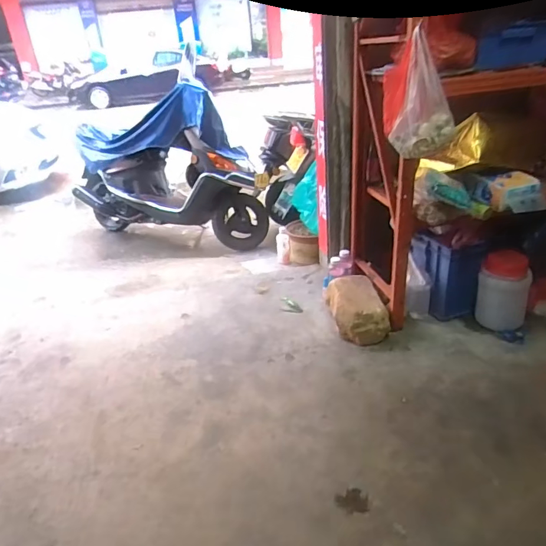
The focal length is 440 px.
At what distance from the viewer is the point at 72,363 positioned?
1.79 meters

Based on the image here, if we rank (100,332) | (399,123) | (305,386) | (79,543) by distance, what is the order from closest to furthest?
(79,543) < (399,123) < (305,386) < (100,332)

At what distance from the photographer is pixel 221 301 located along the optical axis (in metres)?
2.17

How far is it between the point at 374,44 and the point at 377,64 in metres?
0.07

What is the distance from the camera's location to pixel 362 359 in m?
1.65

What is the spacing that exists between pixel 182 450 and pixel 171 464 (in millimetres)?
54

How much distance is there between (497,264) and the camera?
175.5 cm

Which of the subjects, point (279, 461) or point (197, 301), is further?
point (197, 301)

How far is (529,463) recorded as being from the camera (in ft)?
4.02

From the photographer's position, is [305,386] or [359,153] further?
[359,153]

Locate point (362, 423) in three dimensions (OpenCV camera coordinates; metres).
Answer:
(0.267, 0.450, 1.328)

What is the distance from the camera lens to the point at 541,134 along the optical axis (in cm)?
174.1

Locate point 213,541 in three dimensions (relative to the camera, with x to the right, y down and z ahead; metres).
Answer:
(-0.140, 0.633, 1.048)

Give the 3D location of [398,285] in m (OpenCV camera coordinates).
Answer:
(0.484, 0.049, 1.710)

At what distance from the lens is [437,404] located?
1477mm

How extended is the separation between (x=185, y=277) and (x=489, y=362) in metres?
1.58

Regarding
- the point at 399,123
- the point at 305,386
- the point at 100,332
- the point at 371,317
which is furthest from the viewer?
the point at 100,332

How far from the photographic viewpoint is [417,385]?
5.021 feet

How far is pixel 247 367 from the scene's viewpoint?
163.4 cm

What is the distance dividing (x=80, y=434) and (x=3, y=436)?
0.853ft

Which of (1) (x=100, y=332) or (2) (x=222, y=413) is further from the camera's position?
(1) (x=100, y=332)

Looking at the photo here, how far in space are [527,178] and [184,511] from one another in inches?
61.74

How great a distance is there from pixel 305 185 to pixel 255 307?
2.571ft
